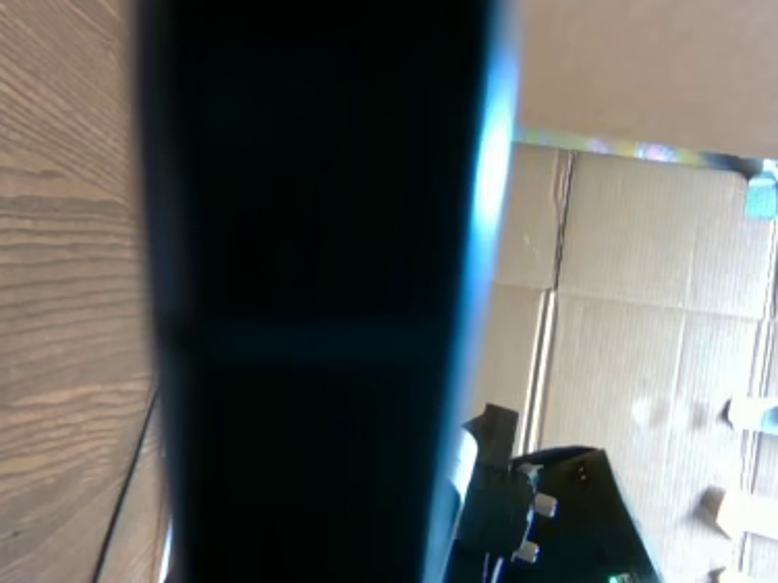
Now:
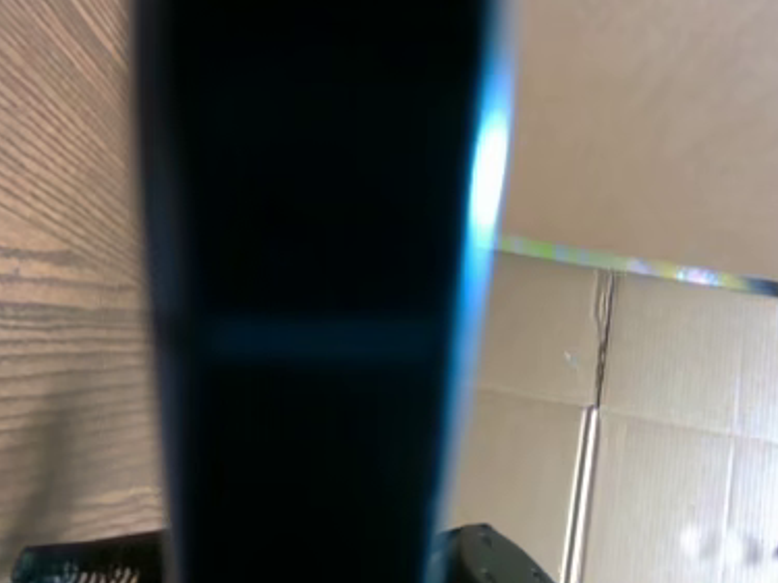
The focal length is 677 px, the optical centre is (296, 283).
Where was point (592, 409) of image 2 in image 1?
[550, 291]
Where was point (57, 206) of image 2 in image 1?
out of view
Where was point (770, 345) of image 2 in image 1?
[724, 219]
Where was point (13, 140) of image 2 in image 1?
out of view
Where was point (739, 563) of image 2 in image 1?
[685, 427]
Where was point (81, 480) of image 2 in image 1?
[18, 380]
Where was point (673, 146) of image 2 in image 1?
[636, 10]
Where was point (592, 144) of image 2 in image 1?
[552, 11]
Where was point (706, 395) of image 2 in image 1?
[660, 271]
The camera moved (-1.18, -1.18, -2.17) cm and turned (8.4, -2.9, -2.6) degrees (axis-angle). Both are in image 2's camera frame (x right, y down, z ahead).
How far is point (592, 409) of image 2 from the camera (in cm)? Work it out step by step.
Same point in image 1: (550, 291)
Lens distortion: small
With the camera's turn undone = (550, 291) rotated by (-8.4, 2.9, 2.6) degrees = (591, 405)
Parallax in y = 405 - 409 = -4 px, too small to triangulate
Depth by eye ≈ 98.2 cm
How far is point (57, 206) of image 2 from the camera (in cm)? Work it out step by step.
Same point in image 1: out of view, so can't triangulate
Depth by eye ≈ 29.2 cm
